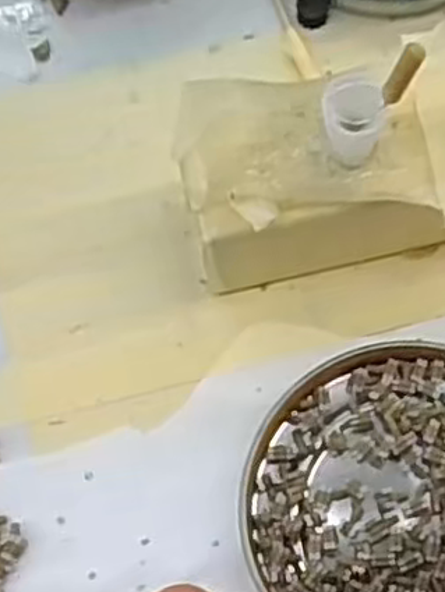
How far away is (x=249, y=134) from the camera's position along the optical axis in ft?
0.699

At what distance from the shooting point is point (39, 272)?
0.808 feet

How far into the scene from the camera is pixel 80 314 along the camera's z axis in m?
0.241

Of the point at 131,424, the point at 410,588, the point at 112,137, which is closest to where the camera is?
the point at 410,588

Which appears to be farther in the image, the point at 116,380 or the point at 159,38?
the point at 159,38

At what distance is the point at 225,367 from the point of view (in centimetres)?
23.0

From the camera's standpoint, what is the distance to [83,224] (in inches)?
9.85

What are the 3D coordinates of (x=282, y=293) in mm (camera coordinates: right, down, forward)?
(16, 0, 237)

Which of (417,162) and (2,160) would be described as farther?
(2,160)

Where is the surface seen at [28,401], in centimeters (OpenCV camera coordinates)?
(-4.8, 2.7, 23.2)

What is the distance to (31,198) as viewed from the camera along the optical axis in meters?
0.254

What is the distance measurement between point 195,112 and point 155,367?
0.207 ft

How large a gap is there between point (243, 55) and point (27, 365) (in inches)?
4.07

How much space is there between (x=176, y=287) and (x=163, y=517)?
0.059 metres

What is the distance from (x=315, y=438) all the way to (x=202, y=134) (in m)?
0.075

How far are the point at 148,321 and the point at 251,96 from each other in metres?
0.062

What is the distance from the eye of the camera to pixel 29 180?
0.841 ft

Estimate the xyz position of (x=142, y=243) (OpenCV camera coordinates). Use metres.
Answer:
(-0.020, -0.013, 0.246)

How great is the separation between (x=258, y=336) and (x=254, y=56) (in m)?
0.081

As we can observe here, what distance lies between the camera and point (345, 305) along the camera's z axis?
0.768ft

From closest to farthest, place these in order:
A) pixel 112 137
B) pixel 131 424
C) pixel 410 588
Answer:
pixel 410 588, pixel 131 424, pixel 112 137

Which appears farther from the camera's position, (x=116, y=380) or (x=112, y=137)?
(x=112, y=137)

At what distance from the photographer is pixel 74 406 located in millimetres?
230
